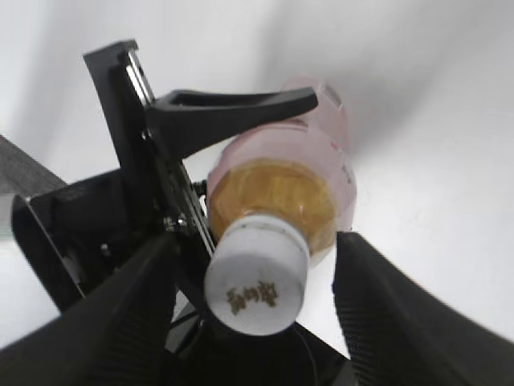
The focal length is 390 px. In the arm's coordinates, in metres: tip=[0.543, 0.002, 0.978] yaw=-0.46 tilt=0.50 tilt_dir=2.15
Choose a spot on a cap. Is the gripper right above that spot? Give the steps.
Cap: at (255, 274)
Spot straight below the gripper: (254, 261)
Gap right in the image: about 0.008 m
Gap up in the image: about 0.004 m
Image right, in the arm's axes = (cos(yaw), sin(yaw)) = (cos(-0.46), sin(-0.46)) = (0.896, -0.444)
Image up, in the arm's axes = (-sin(yaw), cos(yaw)) = (0.444, 0.896)
Move = gap right * image right + gap up * image up = 0.008 * (0.896, -0.444) + 0.004 * (0.444, 0.896) = (0.009, 0.000) m
Goal = tip + move = (0.543, 0.002) + (0.009, 0.000) = (0.552, 0.002) m
Length of the move = sqrt(0.009^2 + 0.000^2) = 0.009 m
Lined up (within 0.02 m)? 0.009 < 0.02, so yes
